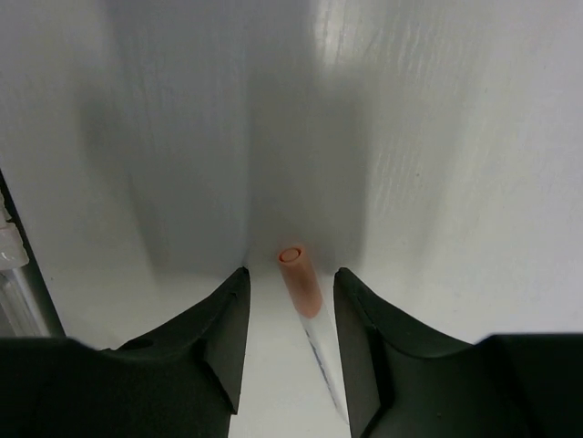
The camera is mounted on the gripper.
Q1. How far is the pink cap from my fingertips? [centimeters]
A1. 0.5 centimeters

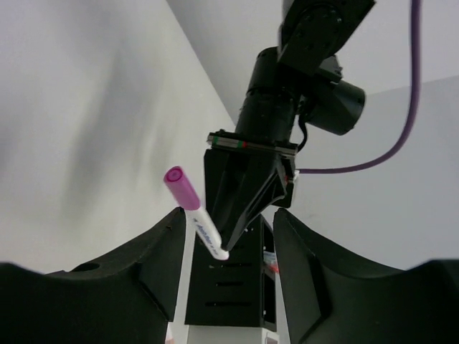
Q2. How far is the pink marker from my fingertips? [centimeters]
A2. 3.4 centimeters

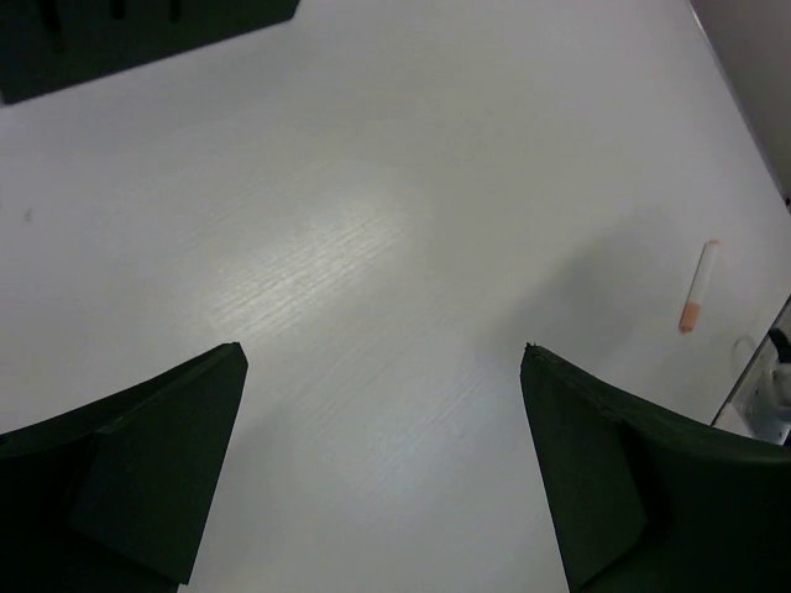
Q3. How far is the black container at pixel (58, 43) from my fingertips? [centimeters]
A3. 23.3 centimeters

